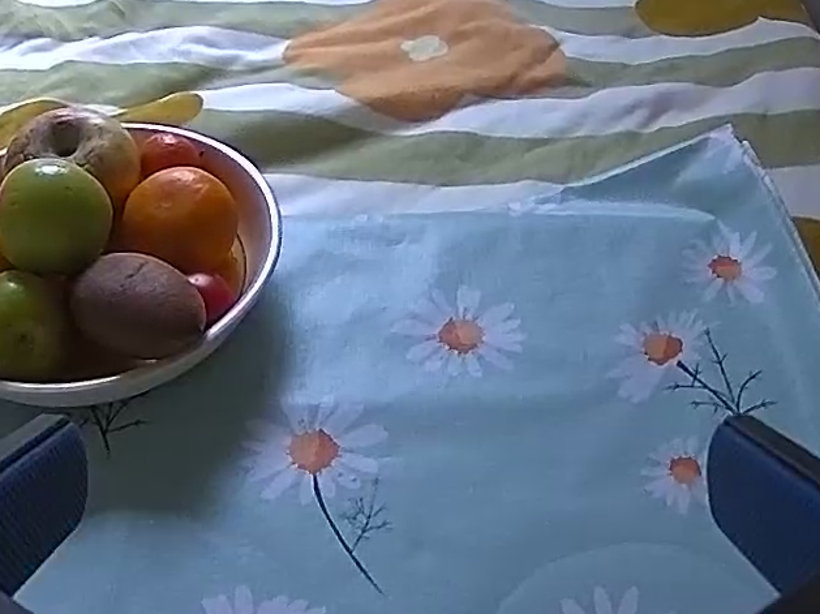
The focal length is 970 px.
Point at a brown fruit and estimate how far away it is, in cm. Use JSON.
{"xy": [128, 303], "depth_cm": 40.1}
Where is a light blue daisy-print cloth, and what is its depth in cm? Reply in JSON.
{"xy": [439, 462], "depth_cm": 40.8}
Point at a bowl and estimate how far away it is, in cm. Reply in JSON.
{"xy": [250, 190], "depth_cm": 49.9}
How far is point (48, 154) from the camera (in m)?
0.474
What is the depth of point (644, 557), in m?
0.368
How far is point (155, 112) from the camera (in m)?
0.897
